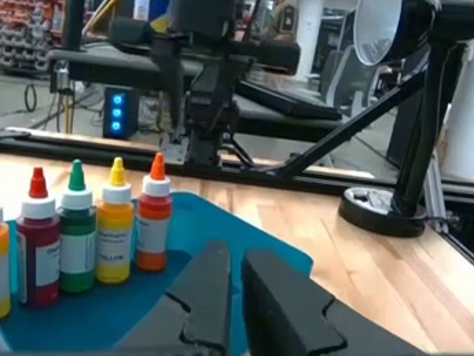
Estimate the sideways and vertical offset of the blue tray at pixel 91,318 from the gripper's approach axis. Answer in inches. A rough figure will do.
4 left, 8 down

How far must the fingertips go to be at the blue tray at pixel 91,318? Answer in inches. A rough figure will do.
13

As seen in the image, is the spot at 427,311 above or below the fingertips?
below

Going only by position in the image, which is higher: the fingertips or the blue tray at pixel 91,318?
the fingertips

